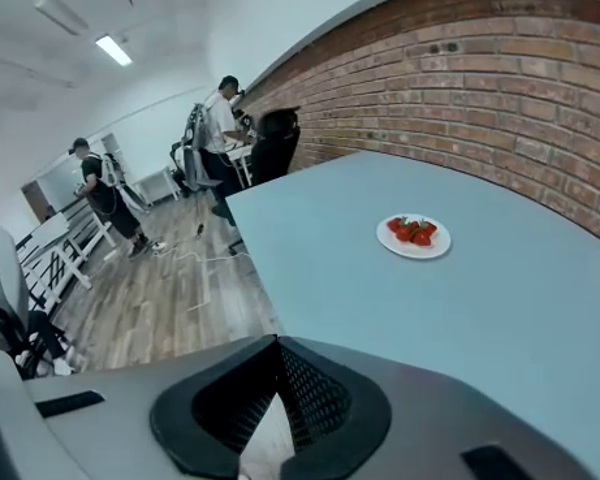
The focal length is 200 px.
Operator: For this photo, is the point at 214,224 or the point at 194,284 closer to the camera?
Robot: Closer: the point at 194,284
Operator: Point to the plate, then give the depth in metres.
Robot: 413,236, 0.36 meters
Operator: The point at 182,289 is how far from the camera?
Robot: That's 1.45 meters.
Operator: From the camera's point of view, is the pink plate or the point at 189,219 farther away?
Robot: I don't see a pink plate.
